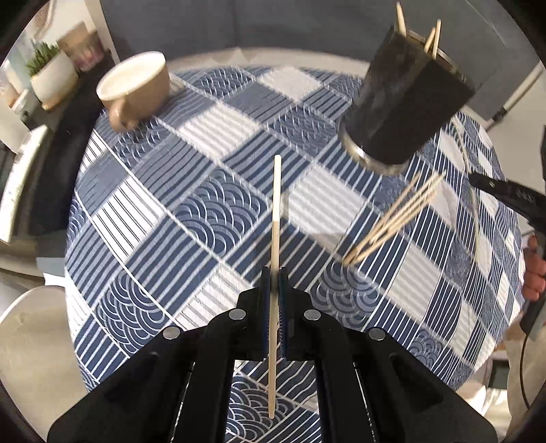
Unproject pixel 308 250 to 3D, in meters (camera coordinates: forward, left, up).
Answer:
(0.200, -0.035, -0.028)

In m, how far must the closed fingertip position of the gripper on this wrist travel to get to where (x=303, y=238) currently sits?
0.081

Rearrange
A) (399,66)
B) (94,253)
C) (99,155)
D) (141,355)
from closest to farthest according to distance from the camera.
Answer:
(141,355), (399,66), (94,253), (99,155)

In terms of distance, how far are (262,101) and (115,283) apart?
0.286 metres

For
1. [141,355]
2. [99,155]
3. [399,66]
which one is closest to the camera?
[141,355]

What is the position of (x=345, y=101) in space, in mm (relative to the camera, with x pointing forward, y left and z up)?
(276, -115, 188)

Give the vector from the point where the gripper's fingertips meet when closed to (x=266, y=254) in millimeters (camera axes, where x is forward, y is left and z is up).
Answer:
(64, 5, 5)

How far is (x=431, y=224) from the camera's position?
23.0cm

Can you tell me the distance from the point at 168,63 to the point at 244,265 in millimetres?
400

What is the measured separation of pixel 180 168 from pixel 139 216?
69 mm

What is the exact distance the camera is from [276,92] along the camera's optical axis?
26.2 centimetres

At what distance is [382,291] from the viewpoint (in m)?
0.196

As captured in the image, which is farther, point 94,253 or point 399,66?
point 94,253

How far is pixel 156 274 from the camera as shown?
0.575 feet

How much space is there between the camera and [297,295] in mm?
94

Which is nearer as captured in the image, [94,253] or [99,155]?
[94,253]

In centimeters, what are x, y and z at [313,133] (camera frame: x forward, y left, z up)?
(24.5, -5.2, 11.1)

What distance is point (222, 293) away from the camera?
0.179 meters

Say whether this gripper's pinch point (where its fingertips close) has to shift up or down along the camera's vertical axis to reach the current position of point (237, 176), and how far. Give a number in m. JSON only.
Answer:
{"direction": "up", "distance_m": 0.082}

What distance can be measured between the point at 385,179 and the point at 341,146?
0.234ft

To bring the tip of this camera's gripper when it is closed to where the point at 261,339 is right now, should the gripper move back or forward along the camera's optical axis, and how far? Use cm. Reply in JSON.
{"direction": "back", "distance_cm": 6.1}

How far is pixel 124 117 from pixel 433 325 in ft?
1.532

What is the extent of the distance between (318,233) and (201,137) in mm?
171

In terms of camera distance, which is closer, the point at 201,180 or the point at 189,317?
the point at 189,317

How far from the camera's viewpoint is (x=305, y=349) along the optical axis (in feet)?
0.215

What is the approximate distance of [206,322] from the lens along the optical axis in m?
0.169

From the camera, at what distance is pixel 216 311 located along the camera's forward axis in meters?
0.173
